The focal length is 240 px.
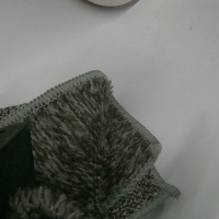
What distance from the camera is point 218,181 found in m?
0.14

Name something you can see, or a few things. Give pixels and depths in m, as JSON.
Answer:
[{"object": "crumpled cloth", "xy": [93, 142], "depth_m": 0.133}]

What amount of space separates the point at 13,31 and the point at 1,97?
60 millimetres

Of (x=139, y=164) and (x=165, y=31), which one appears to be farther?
(x=165, y=31)

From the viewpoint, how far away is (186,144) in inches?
5.98

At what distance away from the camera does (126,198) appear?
0.13 metres

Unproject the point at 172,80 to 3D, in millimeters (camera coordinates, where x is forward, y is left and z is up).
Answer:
(174, -47, 21)

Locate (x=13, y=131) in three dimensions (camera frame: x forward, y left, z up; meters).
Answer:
(0.083, 0.033, -0.008)

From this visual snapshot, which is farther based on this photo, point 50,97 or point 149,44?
point 149,44

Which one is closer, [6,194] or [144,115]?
[6,194]

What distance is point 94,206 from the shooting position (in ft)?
0.34

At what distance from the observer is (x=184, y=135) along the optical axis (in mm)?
155

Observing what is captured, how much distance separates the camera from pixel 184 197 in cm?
13.7

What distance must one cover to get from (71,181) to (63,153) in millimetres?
14

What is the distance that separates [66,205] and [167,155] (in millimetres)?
84

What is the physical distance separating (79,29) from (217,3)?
12.9 centimetres

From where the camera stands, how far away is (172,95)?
168 millimetres

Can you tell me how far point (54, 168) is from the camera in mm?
105
